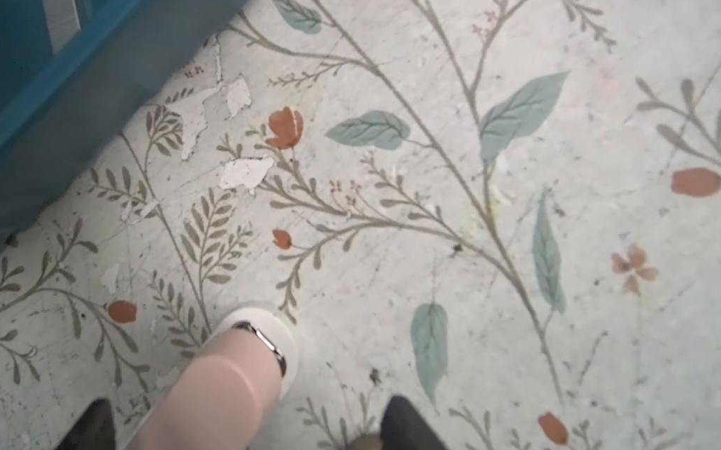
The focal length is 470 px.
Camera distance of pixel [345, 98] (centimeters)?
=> The depth is 14.7cm.
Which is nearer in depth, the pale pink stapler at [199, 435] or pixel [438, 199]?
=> The pale pink stapler at [199, 435], by the look of it.
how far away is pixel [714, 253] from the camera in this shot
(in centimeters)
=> 14.9cm, roughly.
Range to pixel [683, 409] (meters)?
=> It's roughly 0.152m from the lens.
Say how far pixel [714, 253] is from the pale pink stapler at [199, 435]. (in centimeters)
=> It's about 13.7cm.
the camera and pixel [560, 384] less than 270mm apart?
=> yes
